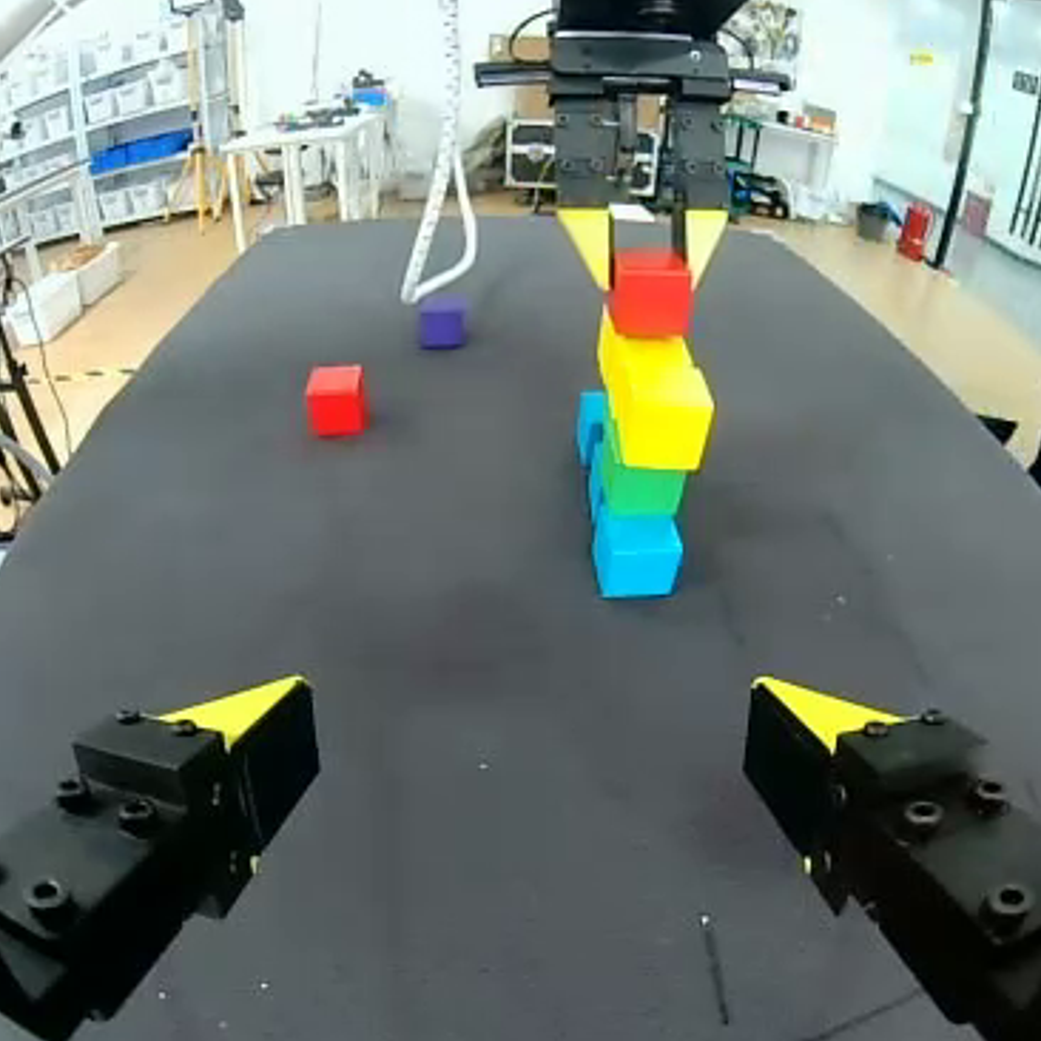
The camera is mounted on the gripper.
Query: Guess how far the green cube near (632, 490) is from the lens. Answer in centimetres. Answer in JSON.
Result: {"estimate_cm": 24}
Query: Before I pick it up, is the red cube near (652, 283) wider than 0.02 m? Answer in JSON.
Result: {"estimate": true}
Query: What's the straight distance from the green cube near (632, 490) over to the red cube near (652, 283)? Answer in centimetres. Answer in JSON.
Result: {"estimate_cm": 8}
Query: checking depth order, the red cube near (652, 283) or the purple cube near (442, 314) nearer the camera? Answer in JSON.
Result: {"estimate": "red cube"}
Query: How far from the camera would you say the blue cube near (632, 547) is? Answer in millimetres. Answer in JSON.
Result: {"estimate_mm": 241}
